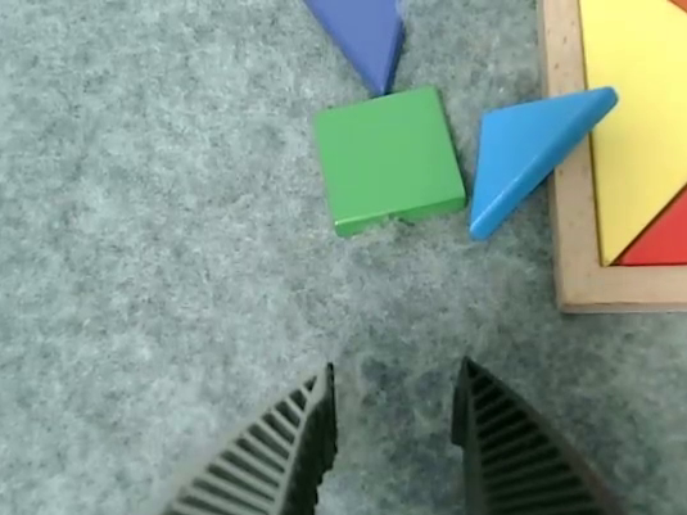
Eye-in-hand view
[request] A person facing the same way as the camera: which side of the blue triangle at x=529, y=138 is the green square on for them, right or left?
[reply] left
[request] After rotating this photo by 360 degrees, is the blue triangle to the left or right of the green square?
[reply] right
